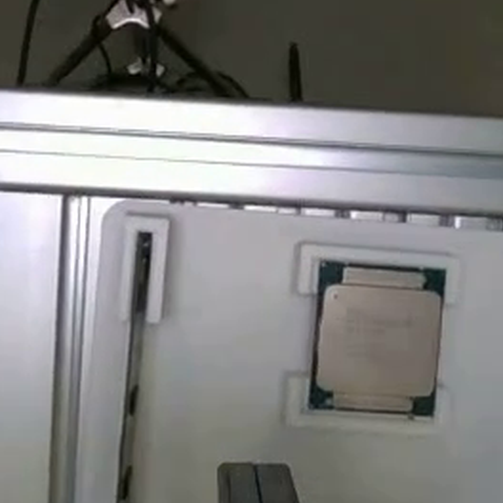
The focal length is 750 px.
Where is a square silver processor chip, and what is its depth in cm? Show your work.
Location: (378, 342)
Edges: (373, 409), (383, 286)
Apparent size = √((383 - 373)² + (409 - 286)²) = 123 px
Real size ≈ 4.3 cm
Distance from the camera = focal length · real size / apparent size = 750 · 4.3 / 123 = 26.2 cm
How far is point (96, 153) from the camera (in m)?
0.28
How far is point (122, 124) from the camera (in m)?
0.28
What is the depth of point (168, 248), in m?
0.27
